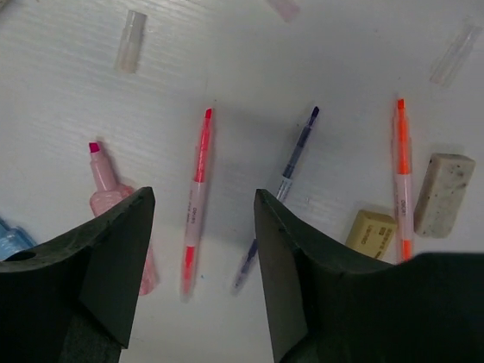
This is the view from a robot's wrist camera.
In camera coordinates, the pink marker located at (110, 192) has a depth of 21.2 cm.
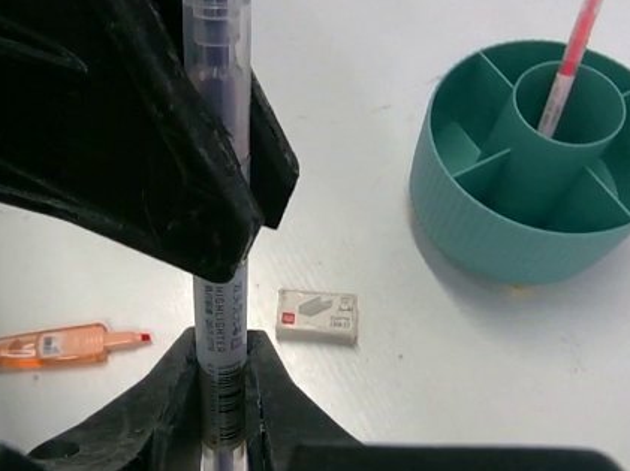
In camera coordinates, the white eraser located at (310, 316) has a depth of 39.8 cm.
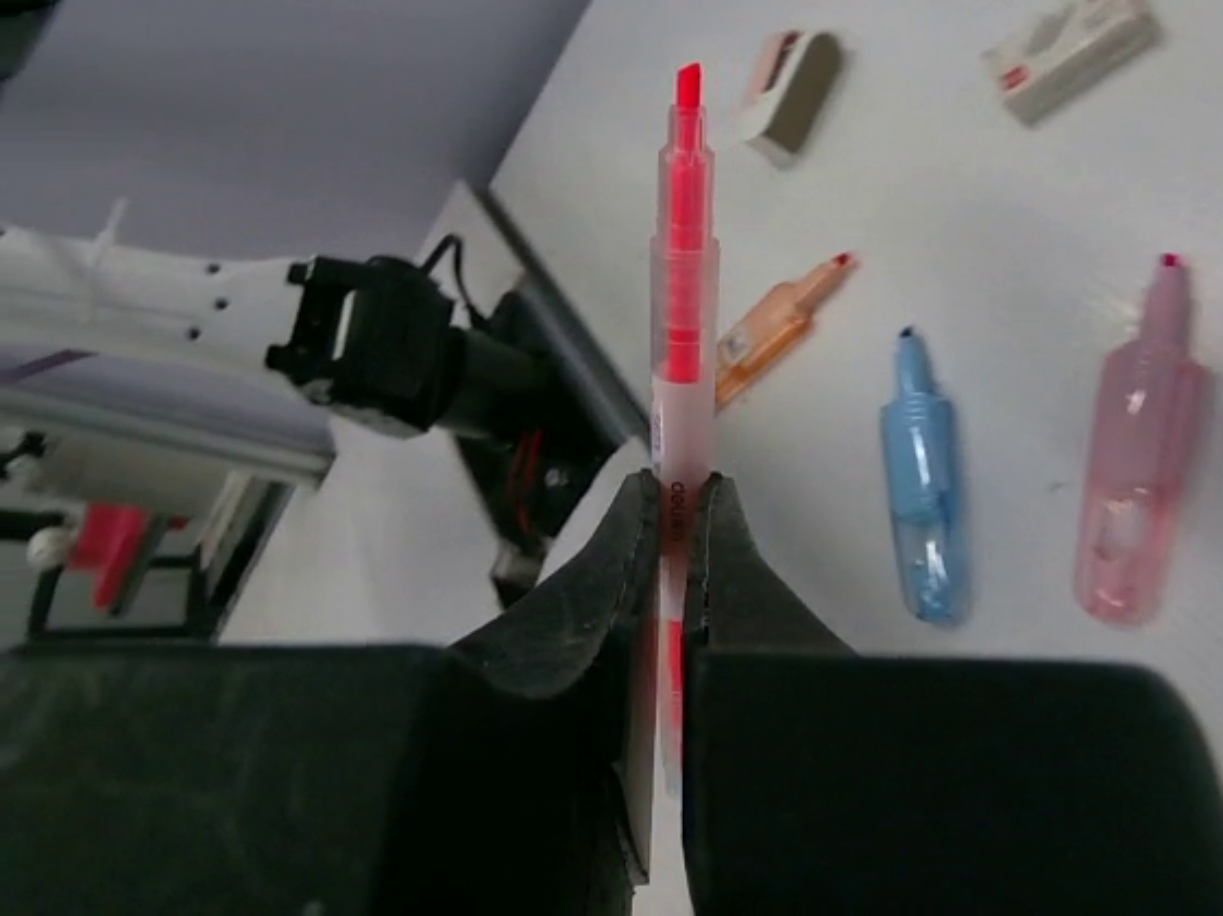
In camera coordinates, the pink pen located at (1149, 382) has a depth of 26.0 cm.
